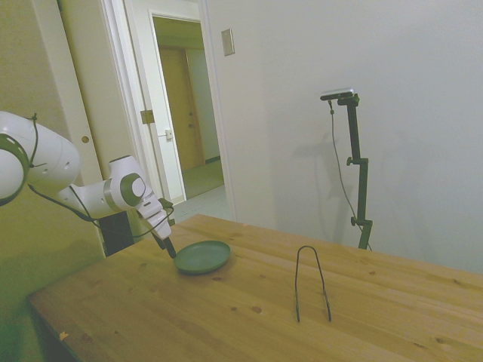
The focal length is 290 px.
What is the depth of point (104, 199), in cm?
76.1
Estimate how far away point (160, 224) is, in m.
0.853
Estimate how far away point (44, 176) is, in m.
0.542
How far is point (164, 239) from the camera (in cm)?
90.5
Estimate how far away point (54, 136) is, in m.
0.553
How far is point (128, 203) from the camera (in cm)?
76.9
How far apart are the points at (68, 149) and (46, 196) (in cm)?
16.3
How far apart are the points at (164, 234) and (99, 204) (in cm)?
19.7
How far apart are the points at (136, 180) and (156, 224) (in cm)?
14.1
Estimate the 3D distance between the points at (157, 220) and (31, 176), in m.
0.370
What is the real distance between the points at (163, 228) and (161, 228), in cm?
0.5
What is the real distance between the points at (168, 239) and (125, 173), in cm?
24.8
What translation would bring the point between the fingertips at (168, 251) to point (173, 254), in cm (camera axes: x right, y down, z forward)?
2.5, 0.0, -4.1
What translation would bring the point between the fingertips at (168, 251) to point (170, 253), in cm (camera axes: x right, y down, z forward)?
1.9, -0.7, -4.8
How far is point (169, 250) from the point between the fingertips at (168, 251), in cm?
5.9
